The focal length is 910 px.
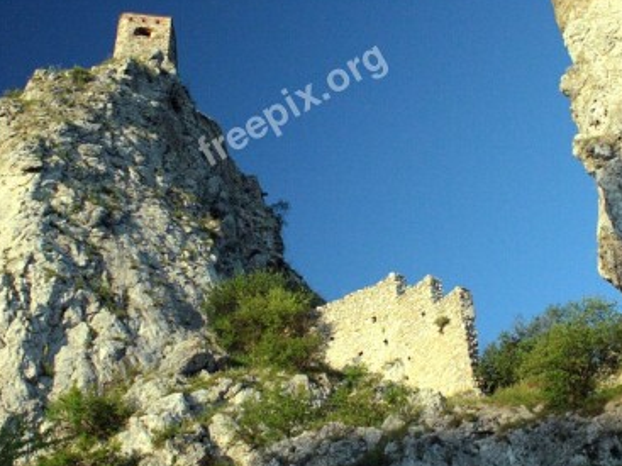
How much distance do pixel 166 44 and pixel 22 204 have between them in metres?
18.2

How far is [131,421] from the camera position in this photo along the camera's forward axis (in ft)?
84.7

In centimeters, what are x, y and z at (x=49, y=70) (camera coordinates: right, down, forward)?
(-1204, -752, 4182)

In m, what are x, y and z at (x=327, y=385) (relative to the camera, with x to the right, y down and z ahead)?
(0.53, 4.63, 28.28)

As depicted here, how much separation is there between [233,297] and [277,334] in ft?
8.88

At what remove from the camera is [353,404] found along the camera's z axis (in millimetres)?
25572

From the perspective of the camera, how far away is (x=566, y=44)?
25056 mm

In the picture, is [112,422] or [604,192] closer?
[604,192]

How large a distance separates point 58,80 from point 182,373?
18480 millimetres

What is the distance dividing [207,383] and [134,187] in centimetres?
1186

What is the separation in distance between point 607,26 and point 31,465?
19.2 meters

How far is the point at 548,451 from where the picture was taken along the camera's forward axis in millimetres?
20015

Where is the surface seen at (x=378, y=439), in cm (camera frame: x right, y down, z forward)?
(166, 500, 2260)

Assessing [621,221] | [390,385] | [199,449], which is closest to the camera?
[621,221]

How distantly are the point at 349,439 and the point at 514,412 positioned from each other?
4.17 meters

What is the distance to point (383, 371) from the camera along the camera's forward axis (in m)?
29.8

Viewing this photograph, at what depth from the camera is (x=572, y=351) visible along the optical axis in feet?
72.5

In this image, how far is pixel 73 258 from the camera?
32.0 metres

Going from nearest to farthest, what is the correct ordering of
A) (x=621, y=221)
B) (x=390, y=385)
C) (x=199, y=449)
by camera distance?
(x=621, y=221)
(x=199, y=449)
(x=390, y=385)

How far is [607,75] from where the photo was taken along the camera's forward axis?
22599 mm

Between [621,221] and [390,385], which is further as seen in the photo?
[390,385]

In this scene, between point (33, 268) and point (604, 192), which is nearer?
point (604, 192)

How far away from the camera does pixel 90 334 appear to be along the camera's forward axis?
29940mm
